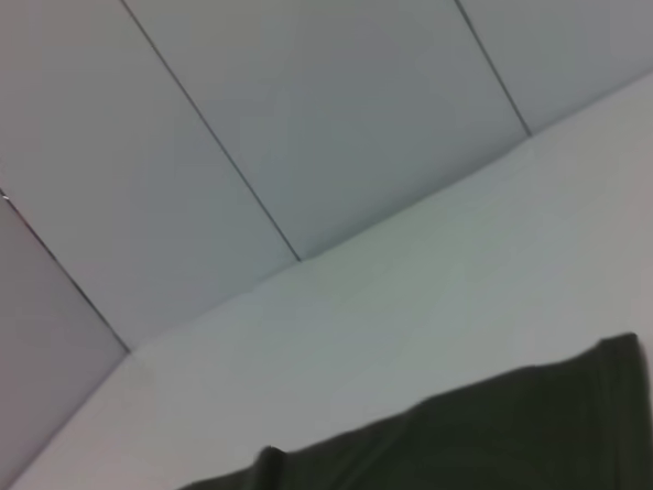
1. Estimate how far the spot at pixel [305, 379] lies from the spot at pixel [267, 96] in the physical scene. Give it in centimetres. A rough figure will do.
47
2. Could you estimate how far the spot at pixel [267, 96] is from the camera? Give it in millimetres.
962
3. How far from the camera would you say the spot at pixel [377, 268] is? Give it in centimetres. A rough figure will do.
83
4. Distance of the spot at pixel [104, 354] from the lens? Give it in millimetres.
1203
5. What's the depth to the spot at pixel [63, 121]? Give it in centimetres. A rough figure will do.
105
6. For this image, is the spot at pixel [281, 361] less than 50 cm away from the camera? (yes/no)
no
